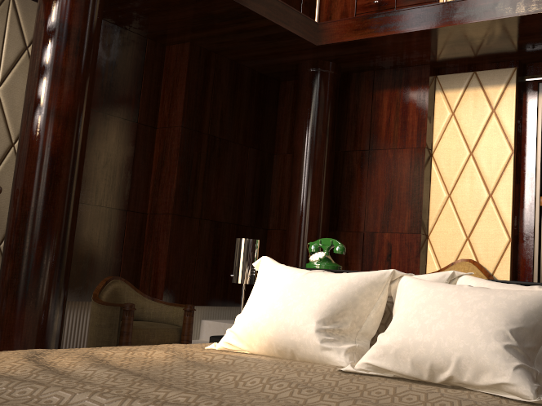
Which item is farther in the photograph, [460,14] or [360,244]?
[360,244]

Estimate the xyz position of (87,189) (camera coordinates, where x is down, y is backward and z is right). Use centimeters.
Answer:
(-9, -471, -117)

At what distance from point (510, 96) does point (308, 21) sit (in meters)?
1.46

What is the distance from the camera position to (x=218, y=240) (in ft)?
17.5

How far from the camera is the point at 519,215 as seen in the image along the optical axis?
15.7 feet

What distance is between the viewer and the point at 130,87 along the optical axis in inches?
196

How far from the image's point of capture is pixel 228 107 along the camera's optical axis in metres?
5.40

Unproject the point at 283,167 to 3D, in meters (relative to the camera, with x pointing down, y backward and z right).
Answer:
(-0.28, -5.77, 0.10)

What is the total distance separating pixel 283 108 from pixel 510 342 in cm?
436

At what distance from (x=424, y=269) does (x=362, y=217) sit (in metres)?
0.60

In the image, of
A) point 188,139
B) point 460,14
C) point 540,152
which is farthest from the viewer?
point 188,139

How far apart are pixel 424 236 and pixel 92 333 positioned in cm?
229

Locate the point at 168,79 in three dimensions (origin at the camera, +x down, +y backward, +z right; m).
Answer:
(-0.88, -5.17, -0.73)

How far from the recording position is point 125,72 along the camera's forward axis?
16.2ft

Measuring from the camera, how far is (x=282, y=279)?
2150 millimetres

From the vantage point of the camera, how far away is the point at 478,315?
172 cm

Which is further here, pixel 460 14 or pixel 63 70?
pixel 460 14

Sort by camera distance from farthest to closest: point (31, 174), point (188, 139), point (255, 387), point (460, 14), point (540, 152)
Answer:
point (188, 139) > point (540, 152) > point (460, 14) > point (31, 174) > point (255, 387)

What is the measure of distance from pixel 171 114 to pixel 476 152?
2.13m

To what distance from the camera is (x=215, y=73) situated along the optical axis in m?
5.29

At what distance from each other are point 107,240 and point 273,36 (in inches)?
68.6

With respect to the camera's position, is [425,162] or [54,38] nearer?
[54,38]

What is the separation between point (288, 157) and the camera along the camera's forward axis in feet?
18.9
